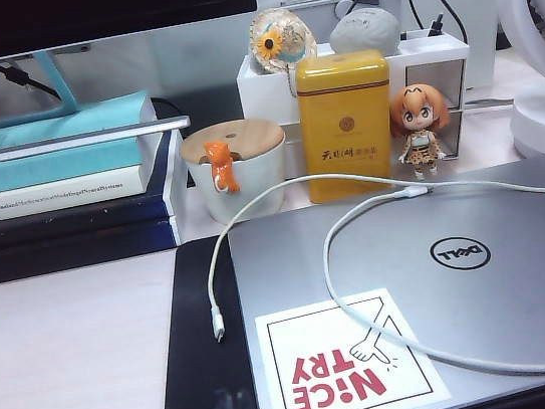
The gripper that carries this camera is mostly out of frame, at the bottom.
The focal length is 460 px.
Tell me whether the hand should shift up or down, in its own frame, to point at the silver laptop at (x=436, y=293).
The gripper should go down.
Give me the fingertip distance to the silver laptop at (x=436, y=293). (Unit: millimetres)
The silver laptop at (x=436, y=293) is 234 millimetres away.
